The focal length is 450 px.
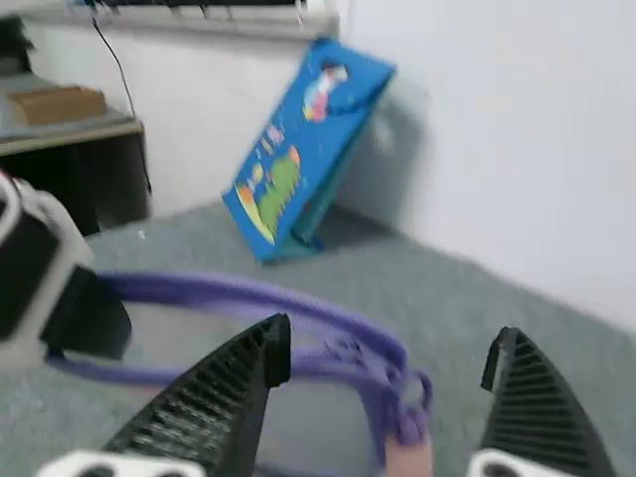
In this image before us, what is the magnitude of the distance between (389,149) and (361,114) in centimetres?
12.4

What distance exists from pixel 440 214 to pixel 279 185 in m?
0.20

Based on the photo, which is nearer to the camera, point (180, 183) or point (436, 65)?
point (436, 65)

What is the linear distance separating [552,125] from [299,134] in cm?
25.6

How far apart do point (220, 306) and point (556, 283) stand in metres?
0.40

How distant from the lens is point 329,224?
0.61m

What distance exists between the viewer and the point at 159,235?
0.59 meters

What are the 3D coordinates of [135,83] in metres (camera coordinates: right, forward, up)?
(-0.441, 1.033, 0.356)

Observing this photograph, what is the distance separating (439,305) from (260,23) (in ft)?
1.48

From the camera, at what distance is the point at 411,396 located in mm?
358

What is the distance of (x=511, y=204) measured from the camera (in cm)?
48.1

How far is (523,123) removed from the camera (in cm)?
44.4

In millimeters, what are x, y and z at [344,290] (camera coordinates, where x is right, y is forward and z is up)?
(18, 479, -55)

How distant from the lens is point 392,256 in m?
0.54

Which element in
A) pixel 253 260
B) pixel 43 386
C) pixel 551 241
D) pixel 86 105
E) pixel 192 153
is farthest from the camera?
pixel 86 105

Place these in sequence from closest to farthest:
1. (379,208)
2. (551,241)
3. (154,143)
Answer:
(551,241) → (379,208) → (154,143)

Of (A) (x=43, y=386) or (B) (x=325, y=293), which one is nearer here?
(A) (x=43, y=386)

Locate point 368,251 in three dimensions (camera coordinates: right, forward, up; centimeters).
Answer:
(4.9, 55.1, -1.6)

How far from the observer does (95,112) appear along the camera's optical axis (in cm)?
119.7

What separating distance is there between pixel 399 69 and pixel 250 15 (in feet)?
0.83

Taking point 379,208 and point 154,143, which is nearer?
point 379,208

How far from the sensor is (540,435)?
78 mm

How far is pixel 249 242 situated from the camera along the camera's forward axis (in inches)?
21.40
